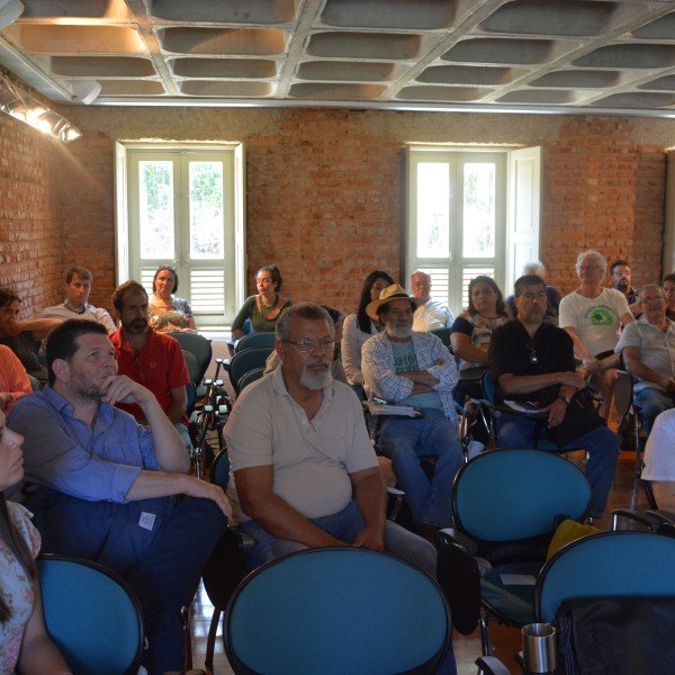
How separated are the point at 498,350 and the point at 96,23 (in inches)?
138

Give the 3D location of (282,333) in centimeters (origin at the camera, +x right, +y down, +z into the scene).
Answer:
(-21, -2, 331)

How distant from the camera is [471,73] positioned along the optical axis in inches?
322

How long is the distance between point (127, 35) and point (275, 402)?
177 inches

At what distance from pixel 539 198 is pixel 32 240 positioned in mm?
5557

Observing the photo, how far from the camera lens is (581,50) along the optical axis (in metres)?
6.82

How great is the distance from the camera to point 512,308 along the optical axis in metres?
8.02

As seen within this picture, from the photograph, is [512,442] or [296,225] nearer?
[512,442]

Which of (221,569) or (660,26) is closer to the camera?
(221,569)

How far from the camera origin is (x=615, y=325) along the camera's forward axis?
716cm

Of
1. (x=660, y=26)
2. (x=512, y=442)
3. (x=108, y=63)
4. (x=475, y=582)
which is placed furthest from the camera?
(x=108, y=63)

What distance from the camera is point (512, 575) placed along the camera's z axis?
3.09 metres

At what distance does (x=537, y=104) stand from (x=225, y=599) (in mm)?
7903

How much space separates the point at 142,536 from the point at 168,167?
7.89 metres

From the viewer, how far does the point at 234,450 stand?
3121 millimetres

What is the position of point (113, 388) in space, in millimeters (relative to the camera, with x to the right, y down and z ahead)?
(-770, 176, 2936)

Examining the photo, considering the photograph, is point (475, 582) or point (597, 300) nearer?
point (475, 582)

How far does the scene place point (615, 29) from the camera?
6113mm

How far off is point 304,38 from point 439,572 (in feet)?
15.5

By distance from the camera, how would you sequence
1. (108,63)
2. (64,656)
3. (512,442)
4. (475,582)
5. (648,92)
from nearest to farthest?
1. (64,656)
2. (475,582)
3. (512,442)
4. (108,63)
5. (648,92)

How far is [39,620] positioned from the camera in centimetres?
203

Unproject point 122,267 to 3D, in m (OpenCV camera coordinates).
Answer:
(-2.42, -0.79, 9.60)

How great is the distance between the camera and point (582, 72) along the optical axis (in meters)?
8.12
